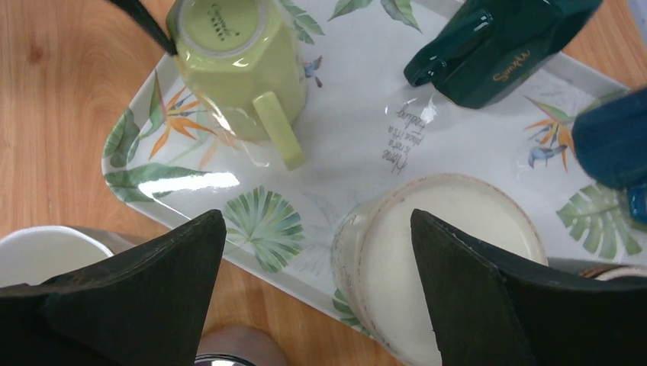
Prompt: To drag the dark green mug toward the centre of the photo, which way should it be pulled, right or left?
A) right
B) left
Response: B)

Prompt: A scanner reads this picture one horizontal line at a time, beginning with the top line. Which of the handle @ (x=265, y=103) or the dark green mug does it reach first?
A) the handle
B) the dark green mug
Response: B)

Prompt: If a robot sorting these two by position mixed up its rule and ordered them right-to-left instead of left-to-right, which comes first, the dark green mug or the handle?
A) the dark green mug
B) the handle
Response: A)

